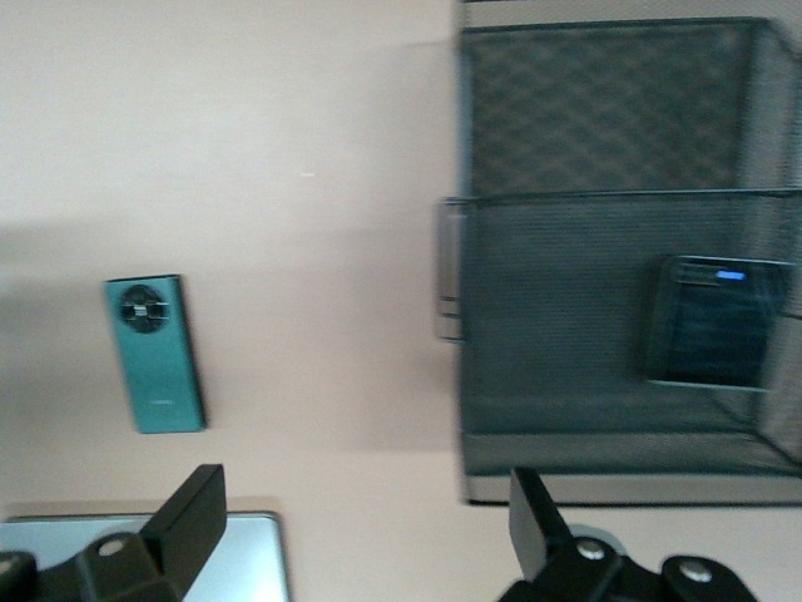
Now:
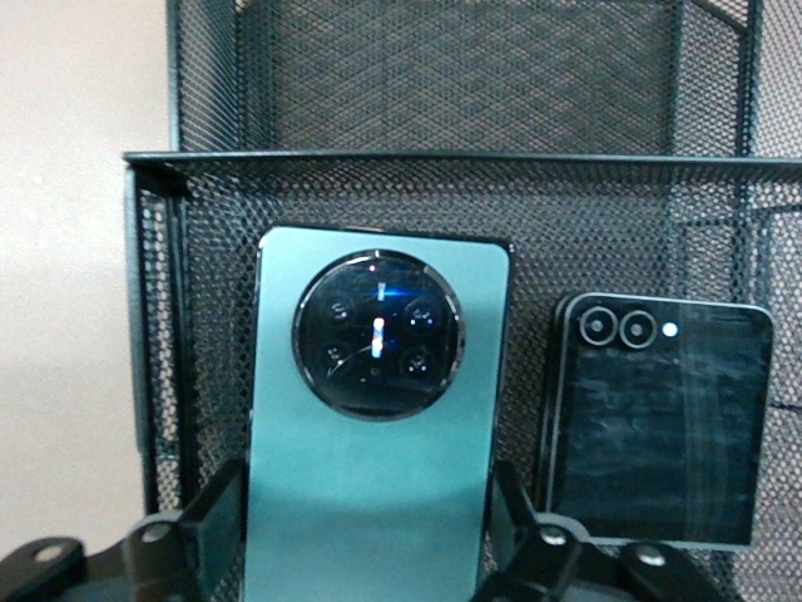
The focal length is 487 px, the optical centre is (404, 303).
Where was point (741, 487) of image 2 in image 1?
[764, 358]
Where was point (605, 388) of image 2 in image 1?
[692, 306]
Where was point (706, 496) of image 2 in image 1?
[745, 362]
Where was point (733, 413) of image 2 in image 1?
[764, 319]
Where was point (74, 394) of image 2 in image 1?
[334, 315]
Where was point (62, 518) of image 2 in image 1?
[329, 390]
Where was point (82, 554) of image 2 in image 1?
on the gripper
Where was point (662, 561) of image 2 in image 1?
on the gripper
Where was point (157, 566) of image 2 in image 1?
on the gripper
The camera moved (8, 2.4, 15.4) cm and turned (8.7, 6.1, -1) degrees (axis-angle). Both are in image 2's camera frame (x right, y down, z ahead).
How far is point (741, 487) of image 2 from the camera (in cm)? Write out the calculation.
In image 1: (764, 358)
Lens distortion: small
Corrected for the turn = (764, 358) rotated by (-8.7, -6.1, 1) degrees = (697, 434)
Parallax in y = 434 − 487 = -53 px
Pixels from centre = 434 − 303 = 131 px
Depth = (focal length × move down − pixels from centre × move ahead) ÷ parallax = (487 × 2.4 − 131 × 15.4) ÷ (-53) = (1168.8 − 2017.4) ÷ (-53) = -848.6 ÷ (-53) = 16.0 cm
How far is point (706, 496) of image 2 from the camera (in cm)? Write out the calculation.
In image 1: (745, 362)
Lens distortion: small
Corrected for the turn = (745, 362) rotated by (-8.7, -6.1, 1) degrees = (680, 438)
Parallax in y = 438 − 496 = -58 px
Pixels from centre = 438 − 303 = 135 px
Depth = (focal length × move down − pixels from centre × move ahead) ÷ parallax = (487 × 2.4 − 135 × 15.4) ÷ (-58) = (1168.8 − 2079) ÷ (-58) = -910.2 ÷ (-58) = 15.7 cm
